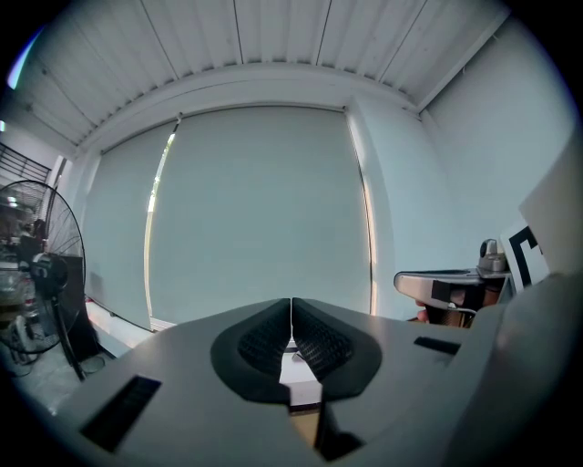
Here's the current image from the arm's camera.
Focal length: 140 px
sensor-to-point (372, 192) distance	115.6 centimetres
point (350, 129) vs point (324, 212) closest	Point (324, 212)
distance between point (189, 313) and point (284, 164)	155.7 centimetres
distance camera to point (376, 121)	103.5 centimetres
